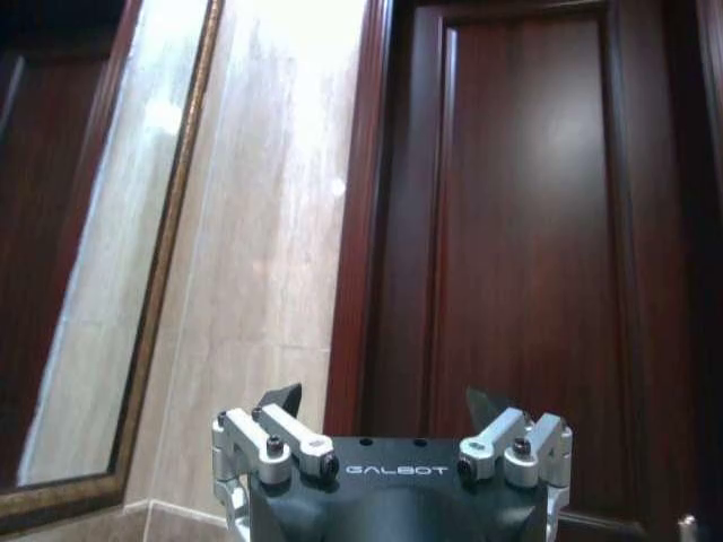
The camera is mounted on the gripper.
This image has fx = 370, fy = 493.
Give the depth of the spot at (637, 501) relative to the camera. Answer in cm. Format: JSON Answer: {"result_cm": 68.1}
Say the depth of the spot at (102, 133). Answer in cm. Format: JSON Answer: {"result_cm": 108.1}
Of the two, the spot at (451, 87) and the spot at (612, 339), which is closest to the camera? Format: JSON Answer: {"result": "spot at (612, 339)"}
